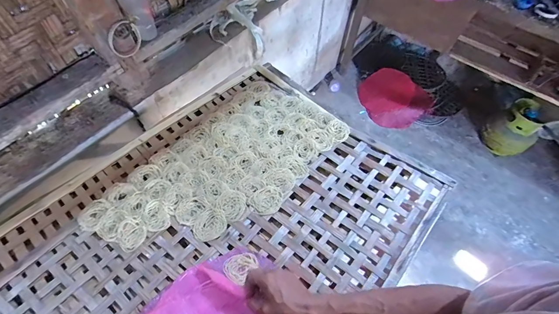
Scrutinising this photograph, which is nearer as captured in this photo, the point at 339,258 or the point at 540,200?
the point at 339,258

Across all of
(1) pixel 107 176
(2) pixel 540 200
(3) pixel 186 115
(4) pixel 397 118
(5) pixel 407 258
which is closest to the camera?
(5) pixel 407 258

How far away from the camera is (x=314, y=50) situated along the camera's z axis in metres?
1.59

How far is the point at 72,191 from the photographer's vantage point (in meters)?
0.72

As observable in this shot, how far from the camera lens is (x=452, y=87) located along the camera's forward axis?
183.6 cm

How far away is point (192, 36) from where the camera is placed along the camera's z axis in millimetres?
1052

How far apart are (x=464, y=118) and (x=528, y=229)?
60.5 centimetres

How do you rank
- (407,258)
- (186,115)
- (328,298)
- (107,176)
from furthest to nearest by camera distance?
(186,115), (107,176), (407,258), (328,298)

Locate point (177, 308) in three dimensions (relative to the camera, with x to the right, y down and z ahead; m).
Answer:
(-0.197, 0.292, 0.579)

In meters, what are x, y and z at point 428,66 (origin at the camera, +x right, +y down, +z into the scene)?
(0.898, -0.550, 1.821)

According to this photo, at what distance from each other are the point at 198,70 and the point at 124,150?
36.4 centimetres

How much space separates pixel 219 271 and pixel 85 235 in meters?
0.31

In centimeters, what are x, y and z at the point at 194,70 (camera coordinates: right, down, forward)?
(-27.6, -28.3, 98.5)

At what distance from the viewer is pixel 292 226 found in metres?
0.69

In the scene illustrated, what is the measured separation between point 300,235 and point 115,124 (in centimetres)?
58.8

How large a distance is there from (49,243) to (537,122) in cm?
184.1

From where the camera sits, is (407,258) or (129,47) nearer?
(407,258)

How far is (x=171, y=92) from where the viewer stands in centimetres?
94.7

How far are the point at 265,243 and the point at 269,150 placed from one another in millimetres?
245

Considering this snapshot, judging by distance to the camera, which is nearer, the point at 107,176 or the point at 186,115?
the point at 107,176

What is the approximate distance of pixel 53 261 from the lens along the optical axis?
64.0cm

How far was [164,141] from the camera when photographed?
82.7cm

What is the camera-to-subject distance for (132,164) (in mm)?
782
